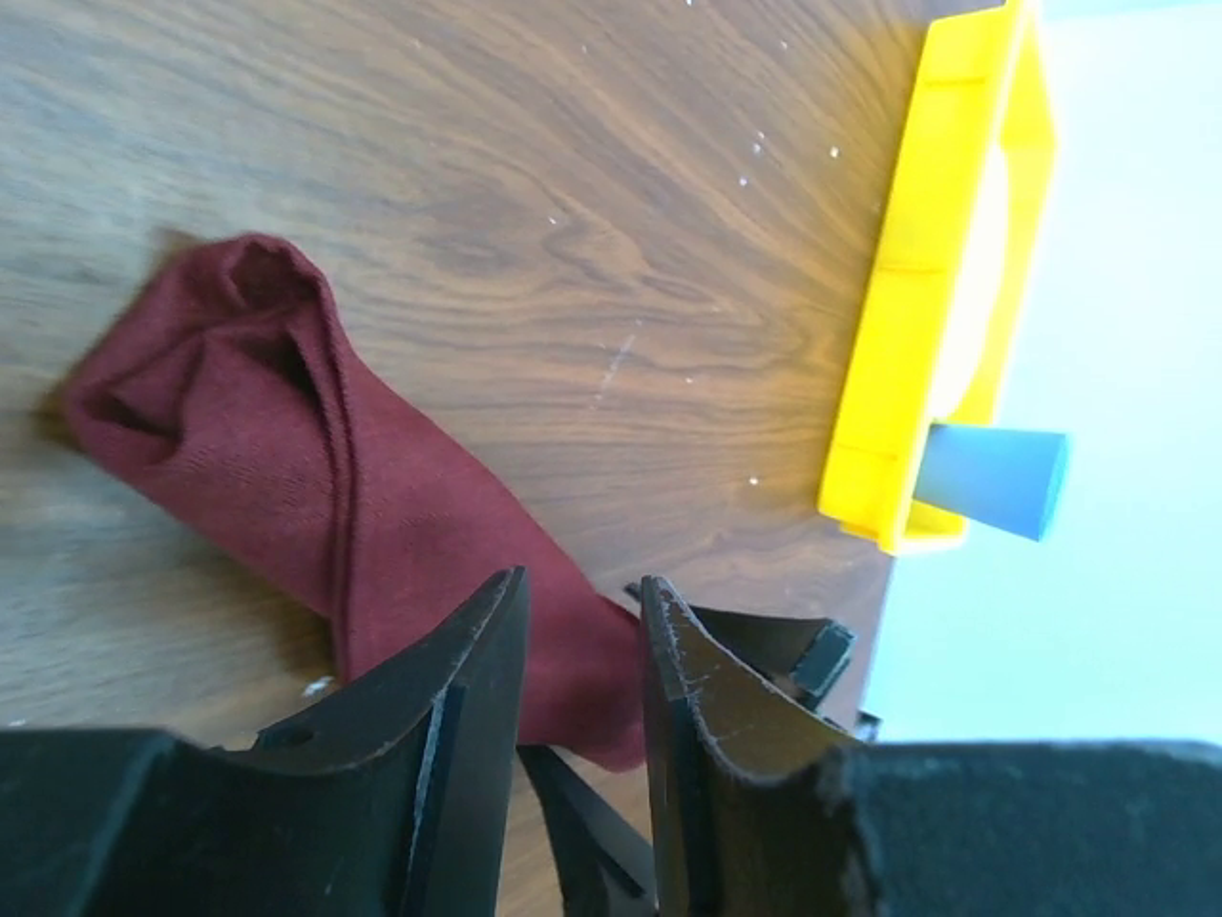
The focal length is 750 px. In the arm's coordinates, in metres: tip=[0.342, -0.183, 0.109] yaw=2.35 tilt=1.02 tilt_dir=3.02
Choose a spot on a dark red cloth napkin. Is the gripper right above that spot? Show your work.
Dark red cloth napkin: pixel (226, 396)
Spot straight below the gripper: (387, 517)
Error right in the picture ~ -0.033 m
Error up in the picture ~ 0.035 m
Picture right, in the arm's axes = (cos(yaw), sin(yaw)) = (cos(2.35), sin(2.35)) = (-0.703, 0.711)
Picture up, in the arm's axes = (-sin(yaw), cos(yaw)) = (-0.711, -0.703)
Move = error right * picture right + error up * picture up = -0.033 * (-0.703, 0.711) + 0.035 * (-0.711, -0.703) = (-0.002, -0.048) m
New position = tip + move = (0.342, -0.183) + (-0.002, -0.048) = (0.340, -0.231) m
Distance to move = sqrt((-0.002)**2 + (-0.048)**2) = 0.048 m
Lined up (within 0.02 m)? 0.048 >= 0.02, so no
